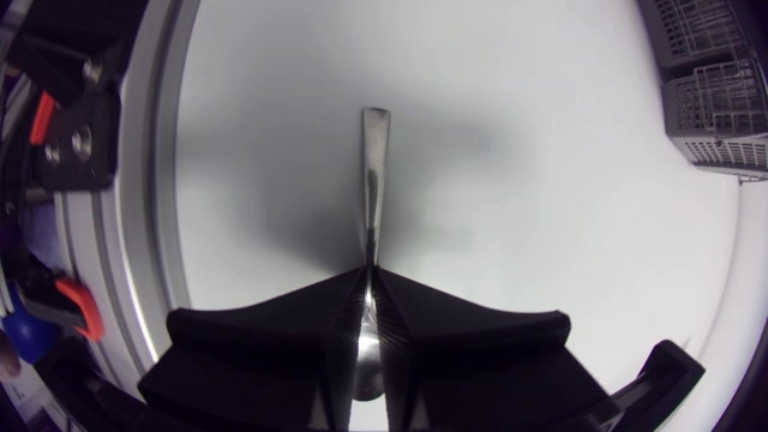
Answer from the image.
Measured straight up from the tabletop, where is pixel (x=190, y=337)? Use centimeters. Its height is 7.9 centimeters.
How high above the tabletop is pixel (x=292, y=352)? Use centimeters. Its height is 7.9 centimeters.
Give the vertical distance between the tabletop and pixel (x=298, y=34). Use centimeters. Its height is 0.0 centimeters.
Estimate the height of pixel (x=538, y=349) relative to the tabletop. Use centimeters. It's 7.9 centimeters up.
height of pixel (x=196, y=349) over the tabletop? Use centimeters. Its height is 7.9 centimeters.
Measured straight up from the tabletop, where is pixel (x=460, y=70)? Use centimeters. It's 0.0 centimeters up.
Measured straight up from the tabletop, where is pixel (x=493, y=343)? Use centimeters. It's 8.0 centimeters up.
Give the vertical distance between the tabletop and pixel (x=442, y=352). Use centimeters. Its height is 8.0 centimeters.
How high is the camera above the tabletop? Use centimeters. The camera is at 11.2 centimeters.
